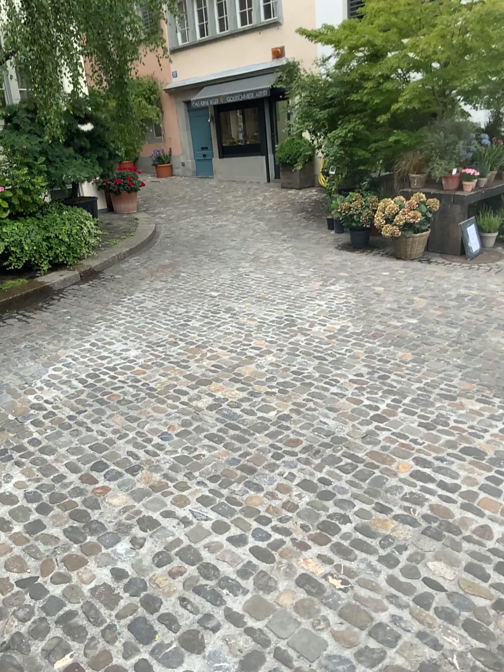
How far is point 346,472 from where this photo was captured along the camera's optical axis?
2721 mm

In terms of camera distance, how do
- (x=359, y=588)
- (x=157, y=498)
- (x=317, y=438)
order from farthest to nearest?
(x=317, y=438) > (x=157, y=498) > (x=359, y=588)

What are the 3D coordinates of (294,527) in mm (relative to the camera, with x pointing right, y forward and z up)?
(182, 2350, -838)

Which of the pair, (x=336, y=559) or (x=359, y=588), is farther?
(x=336, y=559)

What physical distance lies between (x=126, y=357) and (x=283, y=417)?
1.59 meters

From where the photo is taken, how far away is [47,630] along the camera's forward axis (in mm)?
1903

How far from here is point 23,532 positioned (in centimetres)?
239

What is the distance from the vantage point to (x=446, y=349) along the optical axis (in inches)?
163

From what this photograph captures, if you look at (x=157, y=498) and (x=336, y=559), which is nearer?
(x=336, y=559)

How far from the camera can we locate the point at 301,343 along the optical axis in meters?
4.41

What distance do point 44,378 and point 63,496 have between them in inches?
62.0

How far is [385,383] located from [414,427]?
0.60m

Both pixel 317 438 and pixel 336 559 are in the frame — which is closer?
pixel 336 559

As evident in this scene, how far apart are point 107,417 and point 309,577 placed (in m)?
1.74

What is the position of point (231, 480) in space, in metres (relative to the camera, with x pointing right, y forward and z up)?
(-0.10, 2.70, -0.74)

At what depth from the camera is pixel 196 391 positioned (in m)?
3.69

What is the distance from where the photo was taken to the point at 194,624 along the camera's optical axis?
1.90 m

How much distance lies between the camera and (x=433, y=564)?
212 centimetres

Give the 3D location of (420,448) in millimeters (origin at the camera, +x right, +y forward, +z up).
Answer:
(874, 2883, -622)

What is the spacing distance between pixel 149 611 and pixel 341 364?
237cm

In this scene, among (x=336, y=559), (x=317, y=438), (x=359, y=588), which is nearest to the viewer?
(x=359, y=588)

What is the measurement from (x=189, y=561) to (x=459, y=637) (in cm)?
100

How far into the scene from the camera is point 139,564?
2182mm
